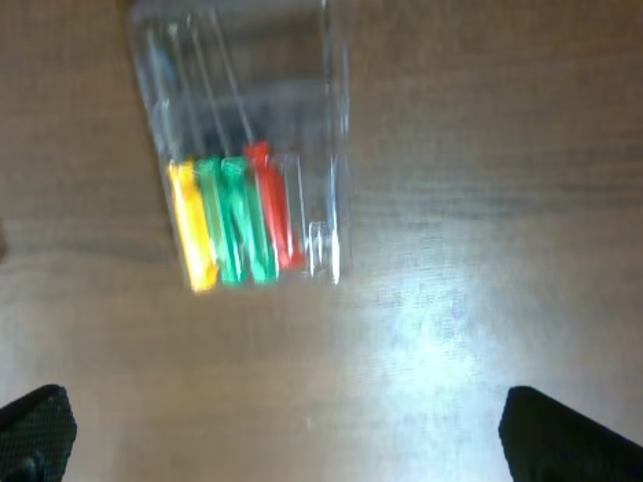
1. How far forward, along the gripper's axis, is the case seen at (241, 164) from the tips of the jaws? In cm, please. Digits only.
10.2
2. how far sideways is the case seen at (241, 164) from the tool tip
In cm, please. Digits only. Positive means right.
-1.8
